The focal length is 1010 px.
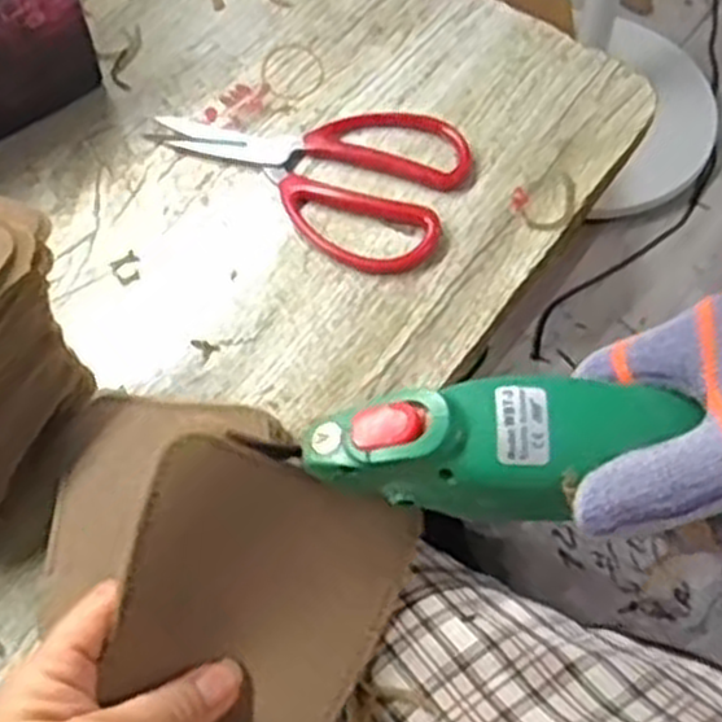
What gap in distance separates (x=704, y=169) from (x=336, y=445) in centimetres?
109.7

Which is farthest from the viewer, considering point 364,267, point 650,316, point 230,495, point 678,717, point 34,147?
point 650,316

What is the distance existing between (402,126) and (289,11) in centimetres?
13.8

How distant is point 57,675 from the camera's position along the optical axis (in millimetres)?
322

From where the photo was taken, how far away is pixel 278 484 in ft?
1.079

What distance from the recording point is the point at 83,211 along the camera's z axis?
0.590 meters

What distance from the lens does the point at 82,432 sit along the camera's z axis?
1.578 feet

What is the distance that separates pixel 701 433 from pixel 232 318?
12.10 inches

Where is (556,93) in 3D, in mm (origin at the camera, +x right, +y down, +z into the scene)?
(122, -167, 623)

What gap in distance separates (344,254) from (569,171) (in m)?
0.144

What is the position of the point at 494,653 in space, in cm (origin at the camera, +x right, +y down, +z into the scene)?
(6.6, 14.3, 49.8)

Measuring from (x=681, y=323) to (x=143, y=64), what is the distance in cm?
45.0

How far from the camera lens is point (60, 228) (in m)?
0.582

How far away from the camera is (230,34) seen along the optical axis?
0.665 m

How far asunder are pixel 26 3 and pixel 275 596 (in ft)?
1.281

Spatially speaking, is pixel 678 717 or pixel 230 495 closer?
pixel 230 495

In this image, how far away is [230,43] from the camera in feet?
2.167

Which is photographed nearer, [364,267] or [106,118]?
[364,267]

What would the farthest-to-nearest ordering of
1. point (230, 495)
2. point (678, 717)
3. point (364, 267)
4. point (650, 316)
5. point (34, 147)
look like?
point (650, 316)
point (34, 147)
point (364, 267)
point (678, 717)
point (230, 495)

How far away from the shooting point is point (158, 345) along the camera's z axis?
543 millimetres

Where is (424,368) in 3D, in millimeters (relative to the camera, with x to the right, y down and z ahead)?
(33, 4, 526)

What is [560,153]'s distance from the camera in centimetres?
59.4

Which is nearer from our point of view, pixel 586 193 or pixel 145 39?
pixel 586 193
